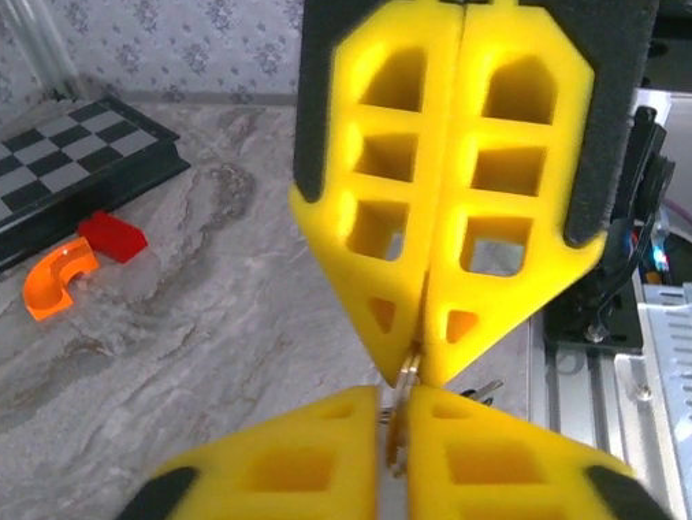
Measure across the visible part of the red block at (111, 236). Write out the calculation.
True size ≈ 3.5 cm
Opposite edges: (104, 253), (120, 220)
Size in pixels = √((120 - 104)² + (253 - 220)²) = 37 px
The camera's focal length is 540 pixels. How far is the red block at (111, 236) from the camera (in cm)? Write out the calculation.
Depth = focal length × true size / size in pixels = 540 × 3.5 / 37 = 51.1 cm
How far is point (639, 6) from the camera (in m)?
0.07
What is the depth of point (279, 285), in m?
0.47
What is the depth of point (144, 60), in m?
0.81
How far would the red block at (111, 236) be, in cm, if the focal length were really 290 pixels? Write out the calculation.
Depth = focal length × true size / size in pixels = 290 × 3.5 / 37 = 27.4 cm
